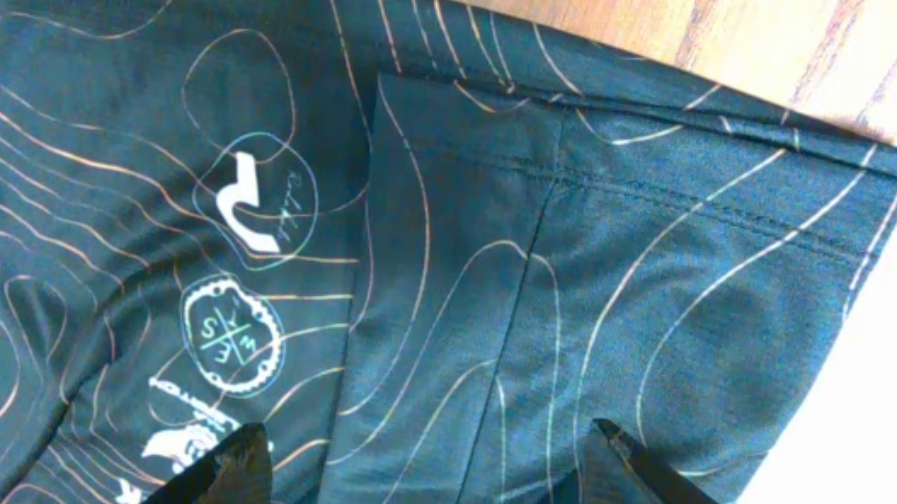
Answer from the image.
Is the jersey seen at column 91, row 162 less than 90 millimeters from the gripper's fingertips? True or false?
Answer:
False.
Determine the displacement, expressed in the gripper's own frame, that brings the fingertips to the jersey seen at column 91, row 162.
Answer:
Left: 123 millimeters, up: 21 millimeters and forward: 125 millimeters.
